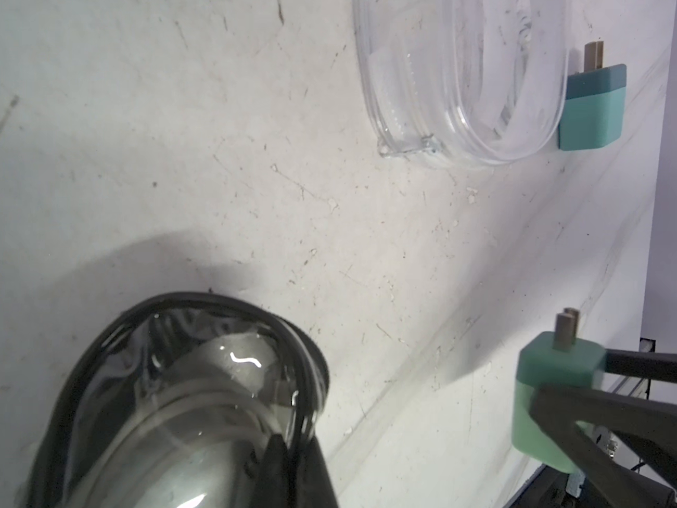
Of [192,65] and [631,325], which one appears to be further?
[631,325]

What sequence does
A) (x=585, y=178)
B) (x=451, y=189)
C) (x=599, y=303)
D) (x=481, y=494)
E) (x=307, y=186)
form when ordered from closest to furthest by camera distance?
(x=307, y=186) < (x=451, y=189) < (x=481, y=494) < (x=585, y=178) < (x=599, y=303)

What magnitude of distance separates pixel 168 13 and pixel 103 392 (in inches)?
3.69

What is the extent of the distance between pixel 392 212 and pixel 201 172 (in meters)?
0.085

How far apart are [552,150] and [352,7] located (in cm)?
19.5

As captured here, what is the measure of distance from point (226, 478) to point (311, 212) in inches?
3.24

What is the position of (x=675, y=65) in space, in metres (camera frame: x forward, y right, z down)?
(0.495, 0.415, -0.220)

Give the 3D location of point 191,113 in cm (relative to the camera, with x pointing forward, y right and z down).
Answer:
(9.3, -4.1, -3.6)

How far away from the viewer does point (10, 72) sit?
6.7 cm

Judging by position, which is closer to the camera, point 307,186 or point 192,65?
point 192,65

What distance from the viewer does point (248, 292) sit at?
4.36 inches

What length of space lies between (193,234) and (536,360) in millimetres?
151

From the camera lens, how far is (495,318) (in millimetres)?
229

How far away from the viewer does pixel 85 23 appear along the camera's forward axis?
0.246ft

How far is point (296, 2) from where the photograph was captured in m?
0.113

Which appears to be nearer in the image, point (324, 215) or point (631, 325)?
point (324, 215)

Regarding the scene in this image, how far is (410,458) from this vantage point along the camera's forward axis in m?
0.183

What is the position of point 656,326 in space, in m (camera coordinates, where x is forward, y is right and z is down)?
(0.560, 0.447, 0.097)

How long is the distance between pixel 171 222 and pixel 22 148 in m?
0.035

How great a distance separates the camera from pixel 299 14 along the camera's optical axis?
11.4 cm

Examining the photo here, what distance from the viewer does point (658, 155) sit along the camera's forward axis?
47.3 centimetres

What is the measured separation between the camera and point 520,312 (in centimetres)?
25.3

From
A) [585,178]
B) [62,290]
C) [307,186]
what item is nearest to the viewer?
[62,290]
